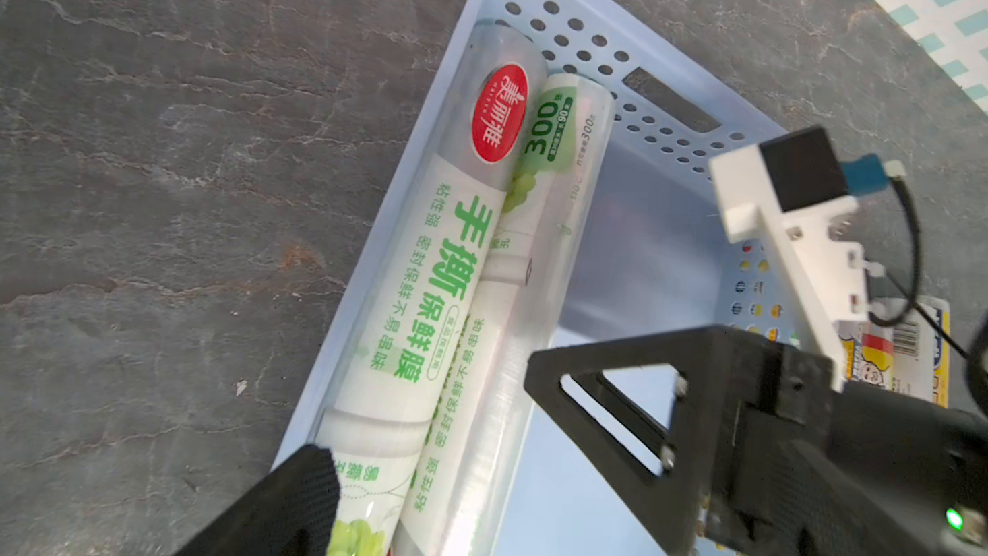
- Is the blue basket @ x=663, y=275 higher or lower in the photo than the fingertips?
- higher
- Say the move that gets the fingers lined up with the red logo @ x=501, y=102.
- left 2.2 cm and up 3.4 cm
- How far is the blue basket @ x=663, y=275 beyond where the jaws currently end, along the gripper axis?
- 19.8 cm
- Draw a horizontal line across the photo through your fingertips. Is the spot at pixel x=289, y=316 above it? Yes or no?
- yes
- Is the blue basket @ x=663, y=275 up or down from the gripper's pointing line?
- down
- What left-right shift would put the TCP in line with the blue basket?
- right 8.1 cm
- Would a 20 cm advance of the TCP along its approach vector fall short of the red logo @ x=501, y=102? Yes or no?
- no
